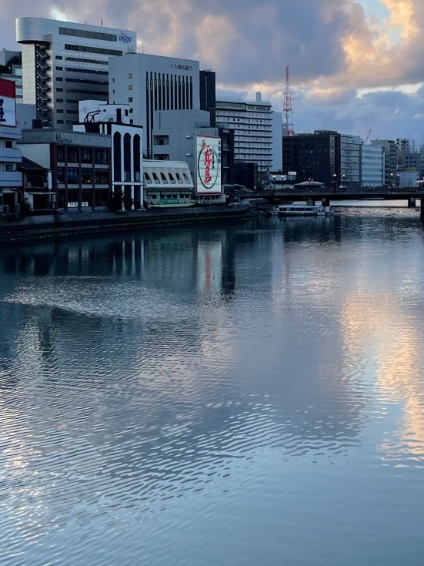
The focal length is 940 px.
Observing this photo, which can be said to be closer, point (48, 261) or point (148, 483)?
point (148, 483)

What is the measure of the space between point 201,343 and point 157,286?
71.9 feet

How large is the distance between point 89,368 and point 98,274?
33.9 meters

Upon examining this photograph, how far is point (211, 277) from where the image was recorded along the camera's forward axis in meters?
62.4

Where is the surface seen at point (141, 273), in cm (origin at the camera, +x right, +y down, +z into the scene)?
(-496, -66, 6571)

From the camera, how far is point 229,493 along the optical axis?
61.2 ft

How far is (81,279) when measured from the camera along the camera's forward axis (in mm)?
61165

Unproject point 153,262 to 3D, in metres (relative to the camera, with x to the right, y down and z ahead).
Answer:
(-4.63, -1.60, 74.17)

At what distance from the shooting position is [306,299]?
49542 mm

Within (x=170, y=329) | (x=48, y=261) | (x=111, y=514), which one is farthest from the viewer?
(x=48, y=261)

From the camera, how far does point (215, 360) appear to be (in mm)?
32494

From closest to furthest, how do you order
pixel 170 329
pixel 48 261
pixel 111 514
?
1. pixel 111 514
2. pixel 170 329
3. pixel 48 261

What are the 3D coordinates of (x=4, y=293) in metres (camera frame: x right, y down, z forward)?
(-11.84, 0.56, 53.57)

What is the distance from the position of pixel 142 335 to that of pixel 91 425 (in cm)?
1443

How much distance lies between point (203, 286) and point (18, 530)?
134 ft

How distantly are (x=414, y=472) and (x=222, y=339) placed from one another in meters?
17.3

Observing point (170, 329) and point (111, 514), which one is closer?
point (111, 514)

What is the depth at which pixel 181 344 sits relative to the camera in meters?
35.9

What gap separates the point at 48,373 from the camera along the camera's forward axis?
30.6 metres

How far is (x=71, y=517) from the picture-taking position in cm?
1726

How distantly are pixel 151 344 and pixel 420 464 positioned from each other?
55.6 ft

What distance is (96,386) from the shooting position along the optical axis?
28576 millimetres
